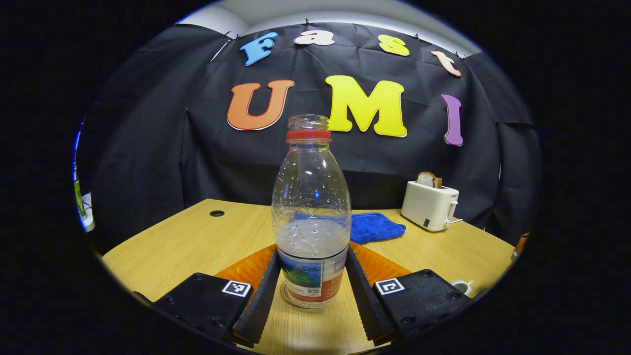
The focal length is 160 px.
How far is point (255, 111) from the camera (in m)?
0.530
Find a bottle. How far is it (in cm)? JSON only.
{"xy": [309, 196], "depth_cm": 8.8}
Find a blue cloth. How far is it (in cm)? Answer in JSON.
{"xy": [373, 228], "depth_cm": 37.1}
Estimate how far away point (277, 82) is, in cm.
51.7
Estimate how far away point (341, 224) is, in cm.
9.5
